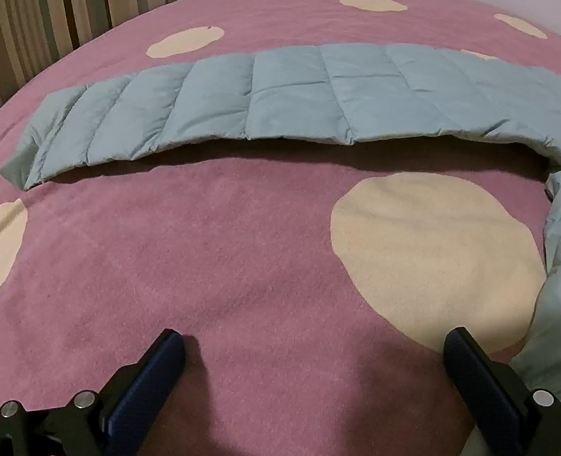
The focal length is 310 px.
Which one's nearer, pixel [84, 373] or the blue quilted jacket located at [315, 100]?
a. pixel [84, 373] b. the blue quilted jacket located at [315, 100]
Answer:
a. pixel [84, 373]
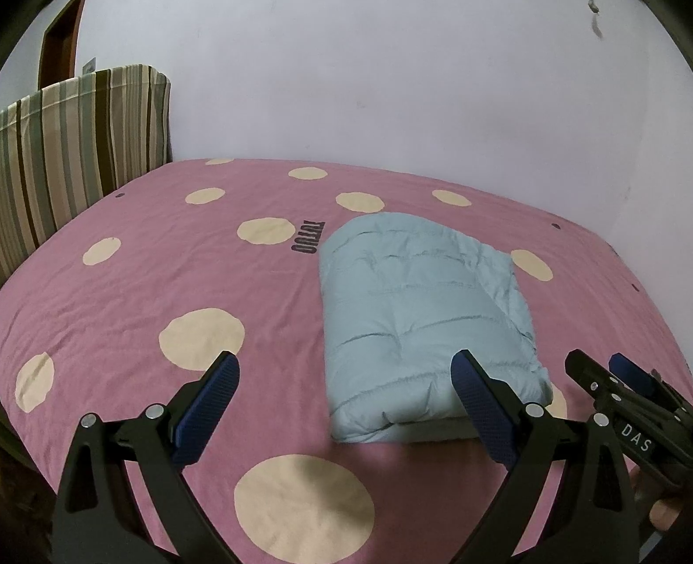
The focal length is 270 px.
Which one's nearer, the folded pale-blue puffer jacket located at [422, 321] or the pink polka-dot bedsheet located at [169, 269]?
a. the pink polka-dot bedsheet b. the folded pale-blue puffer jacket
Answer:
b. the folded pale-blue puffer jacket
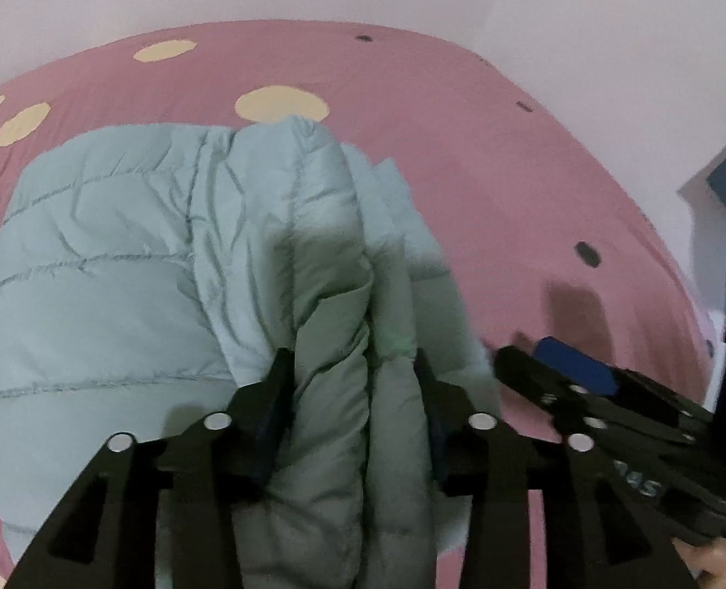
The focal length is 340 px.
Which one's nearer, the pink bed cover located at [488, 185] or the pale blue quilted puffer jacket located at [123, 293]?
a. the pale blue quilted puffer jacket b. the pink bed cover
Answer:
a. the pale blue quilted puffer jacket
